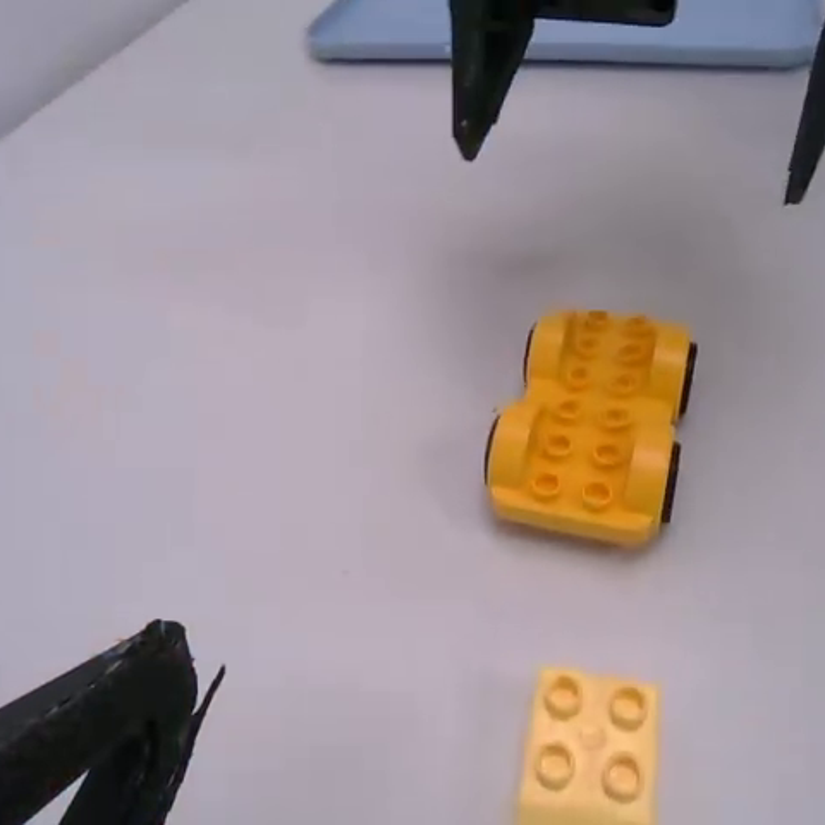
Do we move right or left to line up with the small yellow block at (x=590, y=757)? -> Right.
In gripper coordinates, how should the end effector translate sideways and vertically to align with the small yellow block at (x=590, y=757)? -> Right: 1.7 cm, down: 6.7 cm.
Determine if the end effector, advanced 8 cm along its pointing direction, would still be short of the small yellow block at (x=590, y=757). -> No.
